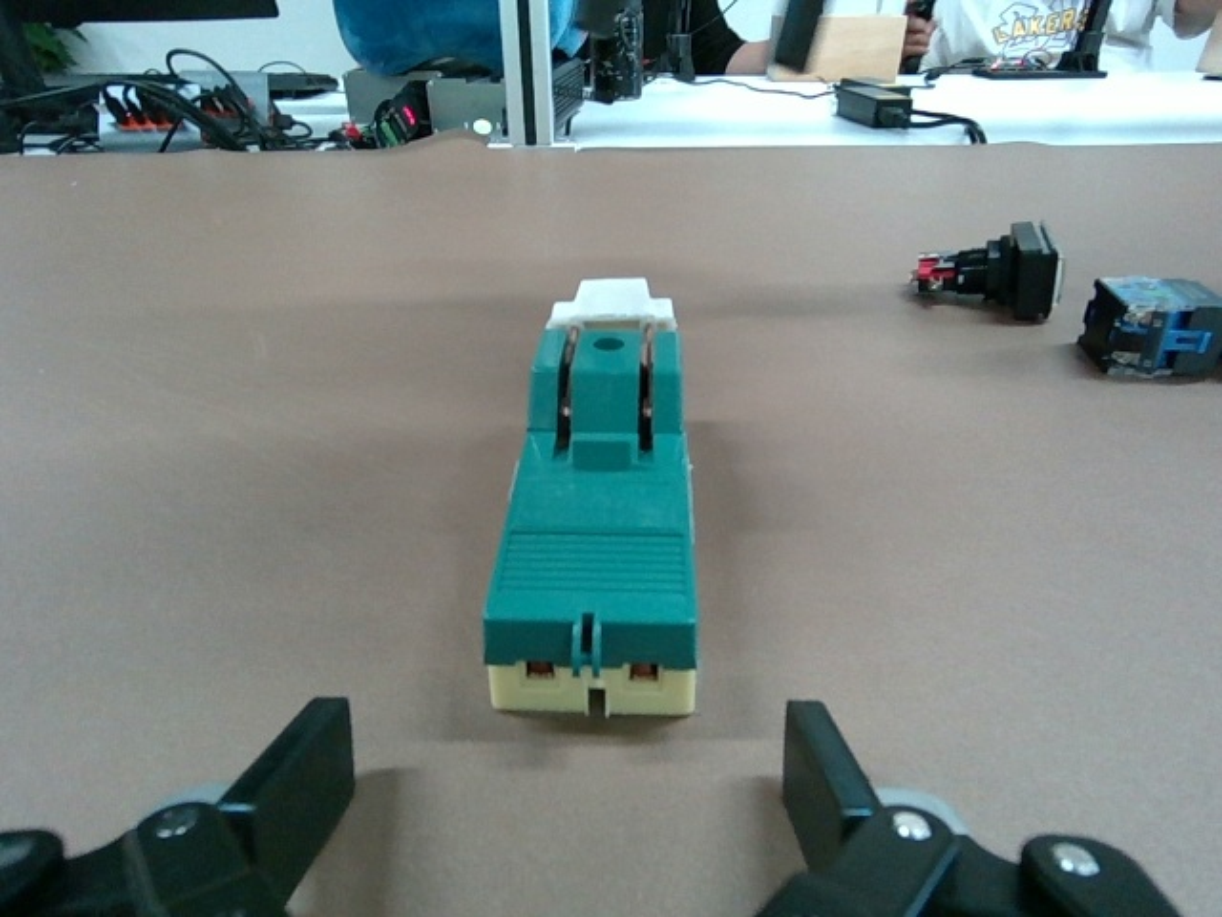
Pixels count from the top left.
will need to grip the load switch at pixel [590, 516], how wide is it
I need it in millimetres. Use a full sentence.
From the image, the width of the load switch at pixel [590, 516] is estimated at 42 millimetres.
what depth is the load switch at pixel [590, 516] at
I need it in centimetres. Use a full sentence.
The camera sees the load switch at pixel [590, 516] at a depth of 16.8 centimetres.
